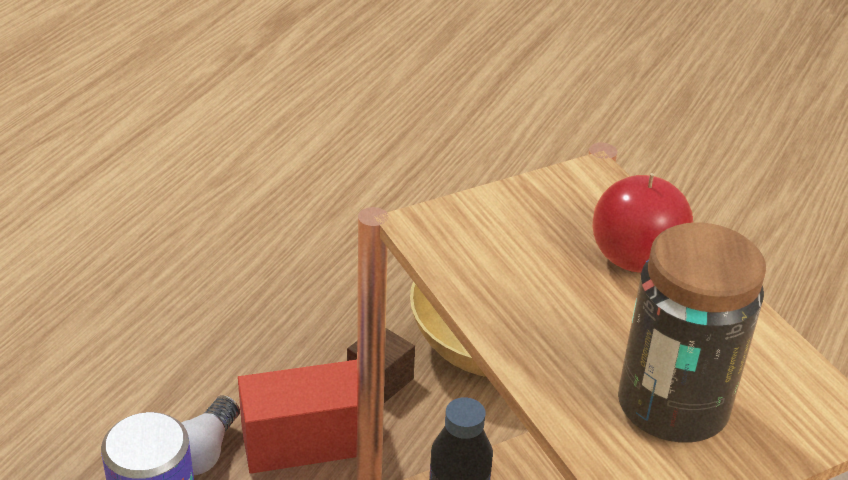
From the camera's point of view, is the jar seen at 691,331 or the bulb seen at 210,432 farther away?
the bulb
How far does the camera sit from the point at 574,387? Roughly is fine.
29 in
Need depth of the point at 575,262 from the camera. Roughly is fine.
33 in
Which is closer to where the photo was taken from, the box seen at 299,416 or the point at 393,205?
the box seen at 299,416
